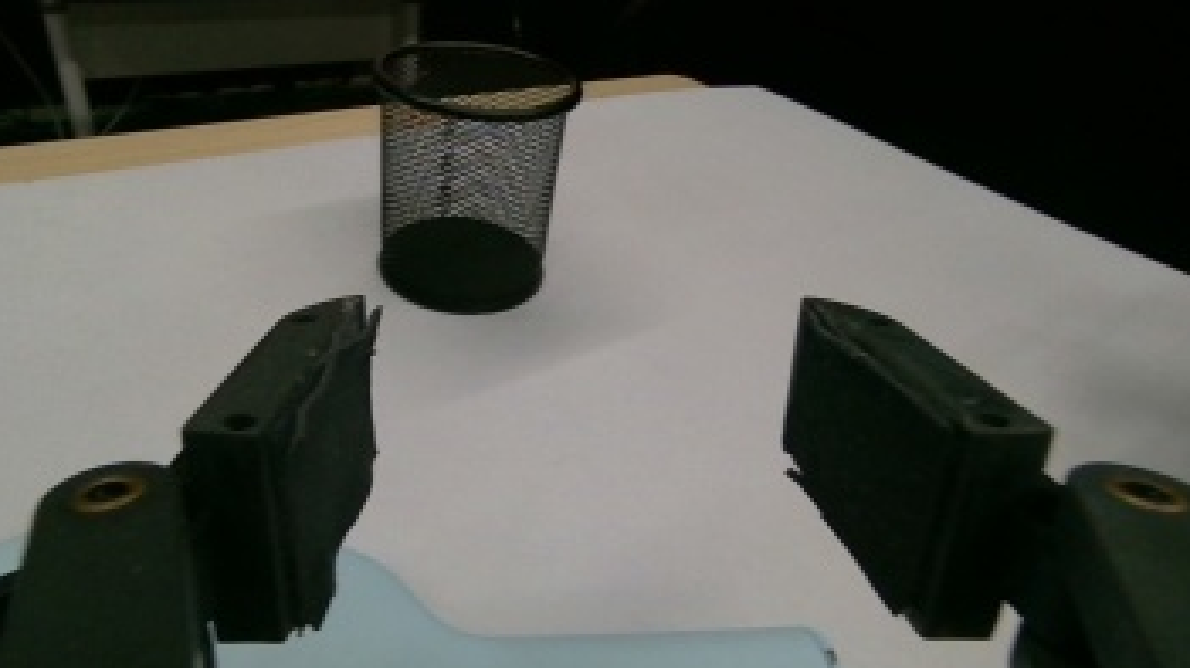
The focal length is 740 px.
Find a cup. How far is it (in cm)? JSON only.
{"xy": [483, 157], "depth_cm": 29.9}
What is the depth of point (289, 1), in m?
1.55
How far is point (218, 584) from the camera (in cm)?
7.5
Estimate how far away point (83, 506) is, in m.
0.07
